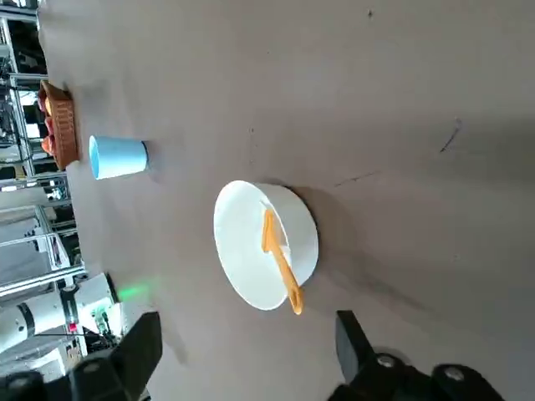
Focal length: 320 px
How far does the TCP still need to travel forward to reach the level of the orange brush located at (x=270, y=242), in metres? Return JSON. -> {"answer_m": 0.151}
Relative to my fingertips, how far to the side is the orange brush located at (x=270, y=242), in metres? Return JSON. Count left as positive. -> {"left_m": -0.010}
